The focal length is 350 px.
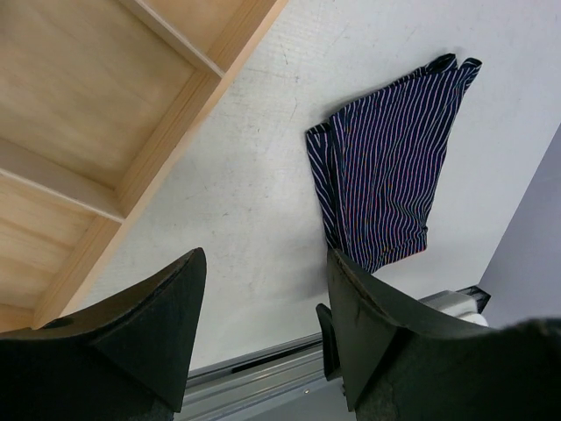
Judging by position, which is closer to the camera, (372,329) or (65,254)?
(372,329)

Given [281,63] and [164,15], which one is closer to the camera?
[164,15]

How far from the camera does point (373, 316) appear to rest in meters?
0.078

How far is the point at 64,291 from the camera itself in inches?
8.96

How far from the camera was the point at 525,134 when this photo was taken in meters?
0.540

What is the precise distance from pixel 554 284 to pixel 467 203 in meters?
0.308

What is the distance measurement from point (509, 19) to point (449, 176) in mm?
194

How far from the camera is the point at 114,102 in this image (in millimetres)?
222

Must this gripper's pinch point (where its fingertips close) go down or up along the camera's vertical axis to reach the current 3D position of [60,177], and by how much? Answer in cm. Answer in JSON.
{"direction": "up", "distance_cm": 3.9}

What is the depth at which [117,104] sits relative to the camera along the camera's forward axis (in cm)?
22.3

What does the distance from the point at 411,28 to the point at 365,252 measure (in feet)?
0.807

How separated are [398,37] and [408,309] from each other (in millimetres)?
320

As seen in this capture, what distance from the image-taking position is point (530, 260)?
2.272 ft

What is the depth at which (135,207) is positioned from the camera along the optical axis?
0.696 feet

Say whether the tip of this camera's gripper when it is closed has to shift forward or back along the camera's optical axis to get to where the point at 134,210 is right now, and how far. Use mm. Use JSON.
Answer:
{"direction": "forward", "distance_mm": 63}

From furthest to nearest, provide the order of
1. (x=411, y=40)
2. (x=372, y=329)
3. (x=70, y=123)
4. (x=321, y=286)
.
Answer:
(x=321, y=286) → (x=411, y=40) → (x=70, y=123) → (x=372, y=329)

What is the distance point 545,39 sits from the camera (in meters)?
0.453

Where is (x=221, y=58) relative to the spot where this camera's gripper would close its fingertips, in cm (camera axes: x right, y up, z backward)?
(-3.2, 11.7, -6.9)

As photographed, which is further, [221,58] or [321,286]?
[321,286]

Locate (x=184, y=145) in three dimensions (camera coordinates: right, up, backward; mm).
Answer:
(-58, 43, -212)

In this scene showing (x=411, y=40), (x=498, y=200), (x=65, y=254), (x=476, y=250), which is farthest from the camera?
(x=476, y=250)

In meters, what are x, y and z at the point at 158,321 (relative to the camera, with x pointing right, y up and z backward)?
(-0.032, -0.028, -0.091)

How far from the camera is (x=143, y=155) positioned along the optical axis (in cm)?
23.7

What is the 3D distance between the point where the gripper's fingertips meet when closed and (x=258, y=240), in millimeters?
197

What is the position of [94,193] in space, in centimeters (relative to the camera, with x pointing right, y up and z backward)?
(-11.7, 1.3, -21.7)

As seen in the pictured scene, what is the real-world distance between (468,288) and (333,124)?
22.77 inches

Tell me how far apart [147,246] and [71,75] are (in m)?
0.136
